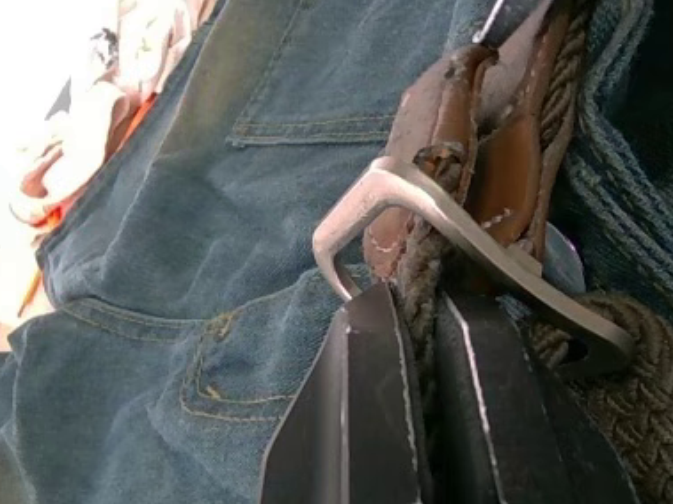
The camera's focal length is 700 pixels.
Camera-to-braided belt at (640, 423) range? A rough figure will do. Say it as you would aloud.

eight centimetres

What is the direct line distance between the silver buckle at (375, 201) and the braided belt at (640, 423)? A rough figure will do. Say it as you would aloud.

four centimetres

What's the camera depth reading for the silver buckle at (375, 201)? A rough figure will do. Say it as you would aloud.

nine centimetres

